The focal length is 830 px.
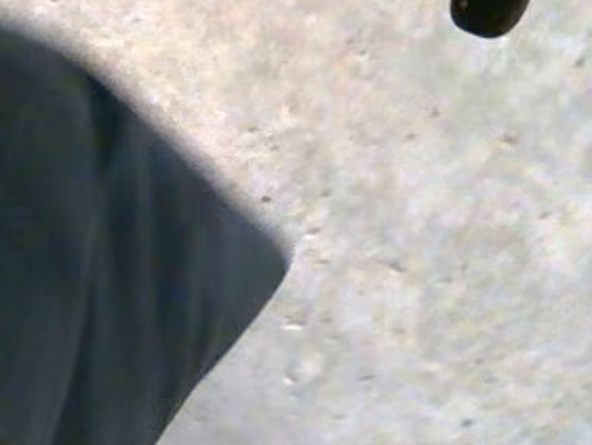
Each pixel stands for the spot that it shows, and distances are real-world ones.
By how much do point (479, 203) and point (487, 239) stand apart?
2.3 centimetres

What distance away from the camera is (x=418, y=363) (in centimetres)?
54.4

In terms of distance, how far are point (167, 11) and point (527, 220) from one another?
24.8 cm

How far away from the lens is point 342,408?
54.9 cm

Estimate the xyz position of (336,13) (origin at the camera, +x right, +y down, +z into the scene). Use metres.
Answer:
(0.022, -0.122, 0.497)

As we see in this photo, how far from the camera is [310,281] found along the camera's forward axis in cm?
53.0

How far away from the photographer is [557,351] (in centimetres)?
54.4

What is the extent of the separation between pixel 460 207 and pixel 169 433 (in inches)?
9.27

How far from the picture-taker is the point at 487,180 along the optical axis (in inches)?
20.51

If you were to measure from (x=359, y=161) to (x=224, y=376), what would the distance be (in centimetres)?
16.2

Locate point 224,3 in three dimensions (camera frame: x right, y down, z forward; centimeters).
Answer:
(-4.3, -13.0, 49.4)

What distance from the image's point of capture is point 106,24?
0.49 meters

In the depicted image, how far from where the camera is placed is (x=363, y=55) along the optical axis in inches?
19.81

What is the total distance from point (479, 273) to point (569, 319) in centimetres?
6.1

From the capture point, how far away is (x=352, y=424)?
55.1cm

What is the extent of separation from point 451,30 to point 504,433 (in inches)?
9.94

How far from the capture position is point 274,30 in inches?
19.61

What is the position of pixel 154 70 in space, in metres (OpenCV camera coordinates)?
(-0.086, -0.093, 0.500)
